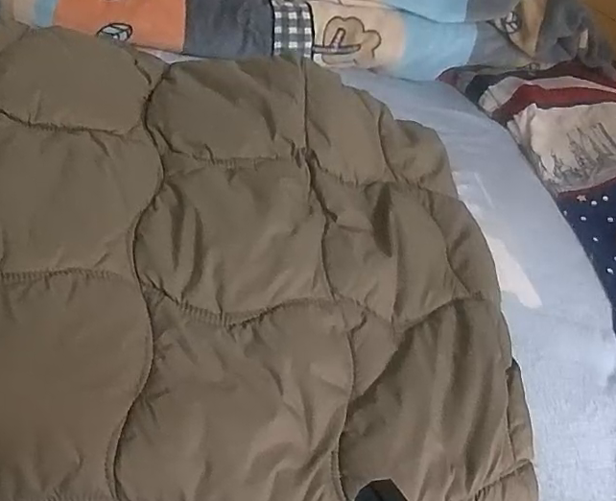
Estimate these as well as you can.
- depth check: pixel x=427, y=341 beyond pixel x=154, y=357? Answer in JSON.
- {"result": true}
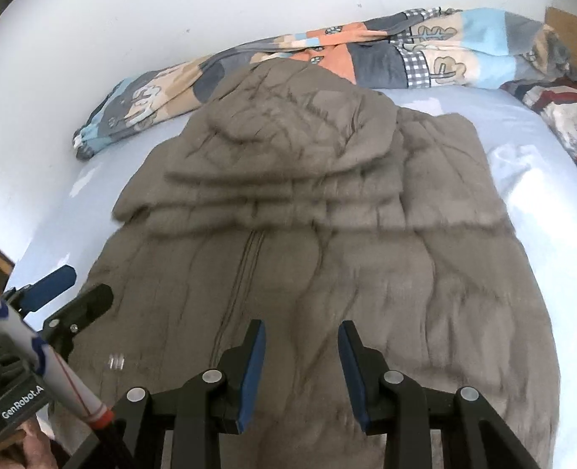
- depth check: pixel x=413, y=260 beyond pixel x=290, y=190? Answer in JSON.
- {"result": false}
